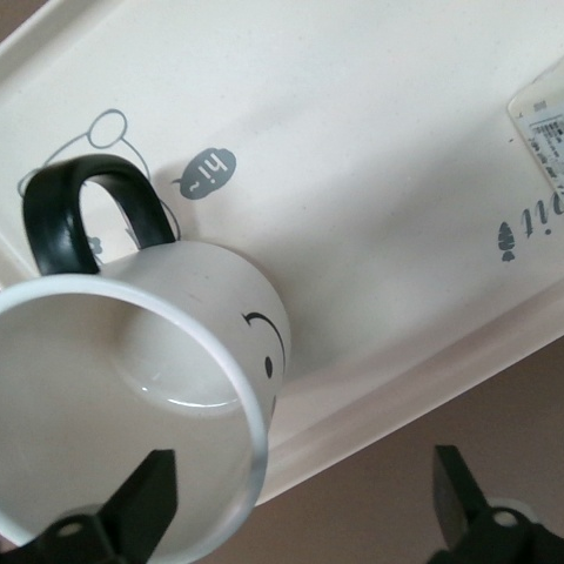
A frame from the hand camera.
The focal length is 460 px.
Lining the jaws up with the cup at (98, 411) requires a translation of 86 millimetres to the left and 10 millimetres up.
The lateral correction needed for the tray at (402, 176) is to the right.
The forward offset of the cup at (98, 411) from the gripper's fingertips along the tool axis is 20 millimetres.
In the camera picture, the jaws need to travel toward the tray at (402, 176) by going up.
Along the tool axis, the tray at (402, 176) sits beyond the tool tip by 34 millimetres.
